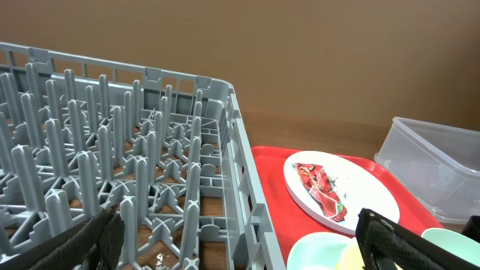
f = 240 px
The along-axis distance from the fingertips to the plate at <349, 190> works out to 253 mm.
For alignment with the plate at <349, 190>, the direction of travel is right.
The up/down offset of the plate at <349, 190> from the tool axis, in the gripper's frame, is 190 mm down.
